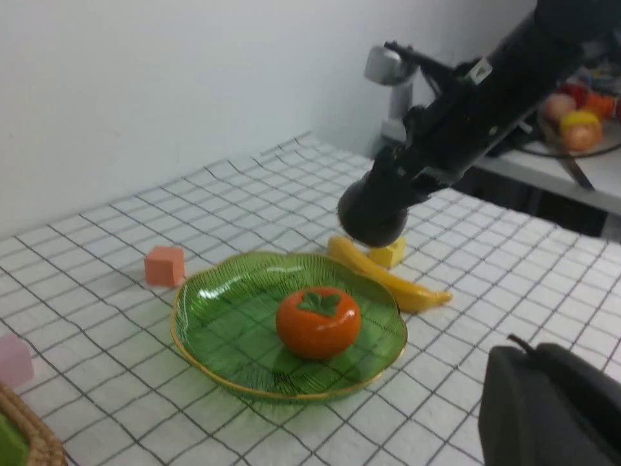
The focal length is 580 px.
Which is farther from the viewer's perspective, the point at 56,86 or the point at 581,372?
the point at 56,86

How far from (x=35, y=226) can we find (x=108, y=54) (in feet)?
0.876

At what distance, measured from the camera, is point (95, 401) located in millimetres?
547

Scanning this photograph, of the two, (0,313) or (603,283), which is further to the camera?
(603,283)

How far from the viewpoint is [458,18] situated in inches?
65.58

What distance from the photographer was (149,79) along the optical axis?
0.905m

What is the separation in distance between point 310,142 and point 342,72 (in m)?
0.190

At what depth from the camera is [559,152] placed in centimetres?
135.2

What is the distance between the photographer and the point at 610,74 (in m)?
1.651

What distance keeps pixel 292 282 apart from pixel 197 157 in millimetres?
431

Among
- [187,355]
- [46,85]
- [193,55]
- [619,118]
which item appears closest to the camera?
[187,355]

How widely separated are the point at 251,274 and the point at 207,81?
16.93 inches

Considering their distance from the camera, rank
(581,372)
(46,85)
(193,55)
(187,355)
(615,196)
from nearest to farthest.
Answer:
1. (581,372)
2. (187,355)
3. (46,85)
4. (193,55)
5. (615,196)

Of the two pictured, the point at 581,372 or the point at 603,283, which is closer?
the point at 581,372

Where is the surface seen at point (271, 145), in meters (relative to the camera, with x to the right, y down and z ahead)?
(-0.081, -0.182, 1.212)

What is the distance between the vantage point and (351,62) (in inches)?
52.27

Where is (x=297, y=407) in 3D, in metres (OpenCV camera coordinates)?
(-0.012, 0.169, 0.565)

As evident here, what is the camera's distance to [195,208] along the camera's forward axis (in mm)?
928

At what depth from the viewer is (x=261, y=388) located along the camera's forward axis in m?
0.572

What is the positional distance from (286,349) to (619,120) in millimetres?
1268

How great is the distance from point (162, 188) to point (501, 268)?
55.9 cm

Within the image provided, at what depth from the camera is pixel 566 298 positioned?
0.791 meters

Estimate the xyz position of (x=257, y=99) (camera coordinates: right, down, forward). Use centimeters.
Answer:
(-10.3, -25.7, 112.3)
